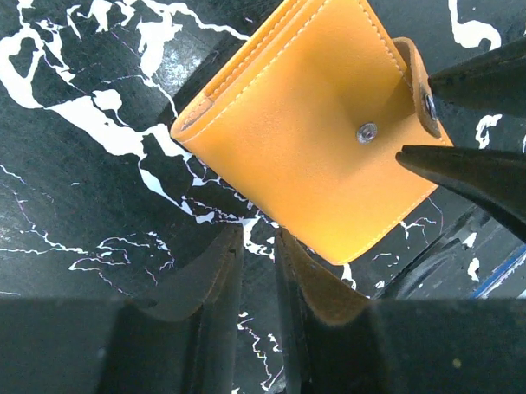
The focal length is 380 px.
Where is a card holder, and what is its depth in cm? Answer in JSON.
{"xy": [300, 121], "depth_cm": 12.9}
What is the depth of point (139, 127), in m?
0.128
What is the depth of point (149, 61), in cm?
12.0
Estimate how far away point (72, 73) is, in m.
0.112
